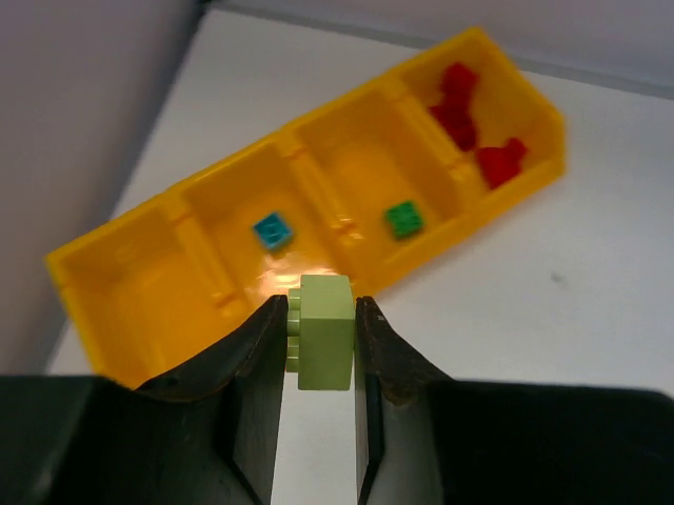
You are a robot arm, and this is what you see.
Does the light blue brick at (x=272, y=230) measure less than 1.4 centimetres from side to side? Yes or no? No
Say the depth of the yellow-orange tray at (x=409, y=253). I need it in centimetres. 39 centimetres
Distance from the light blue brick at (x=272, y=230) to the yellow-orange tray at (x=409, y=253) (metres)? 0.14 metres
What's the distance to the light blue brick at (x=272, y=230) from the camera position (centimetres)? 43 centimetres
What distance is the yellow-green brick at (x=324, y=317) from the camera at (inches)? 5 inches
